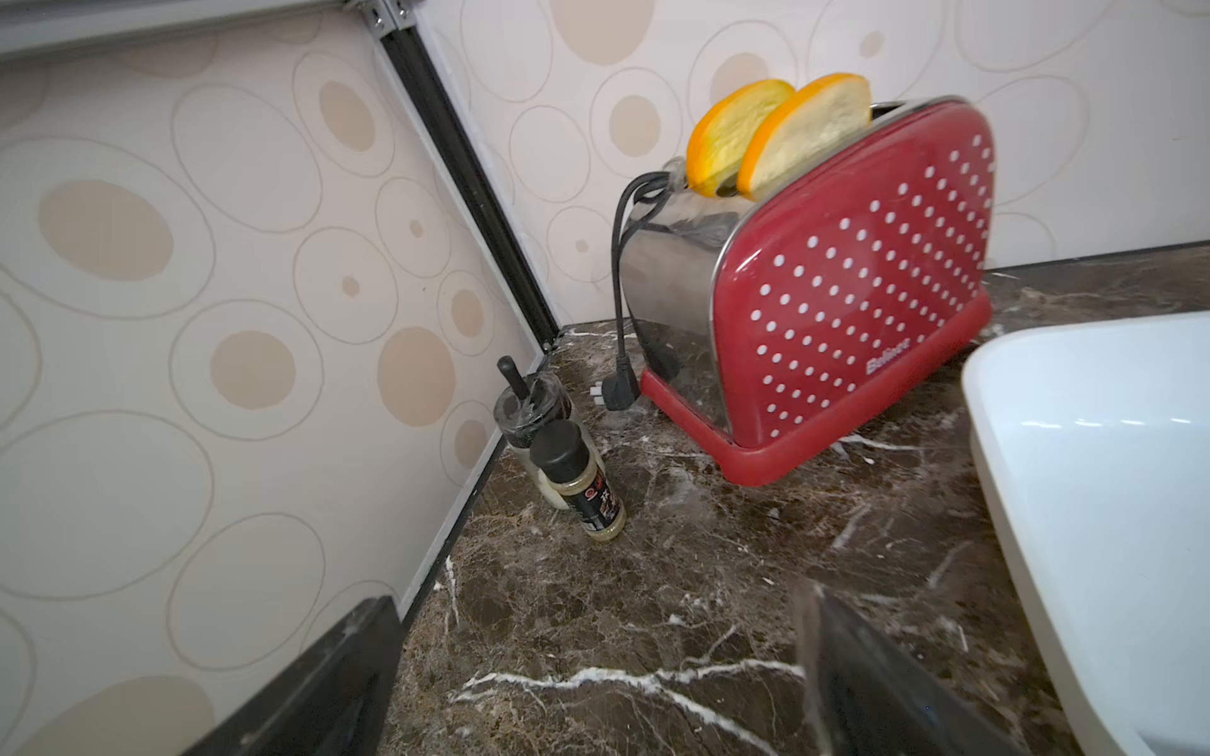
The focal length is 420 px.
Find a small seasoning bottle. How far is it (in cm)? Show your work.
Pixel: (561, 452)
Endpoints: (561, 495), (601, 465)
Span in pixels = √((601 - 561)² + (495 - 465)²) = 50 px
Physical span ≈ 3.7 cm
Depth = focal length · physical span / span in pixels = 420 · 3.7 / 50 = 31.1 cm
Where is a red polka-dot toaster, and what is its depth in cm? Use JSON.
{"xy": [804, 297], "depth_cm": 26.5}
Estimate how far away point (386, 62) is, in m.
0.466
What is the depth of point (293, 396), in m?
0.360
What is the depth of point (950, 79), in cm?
37.4
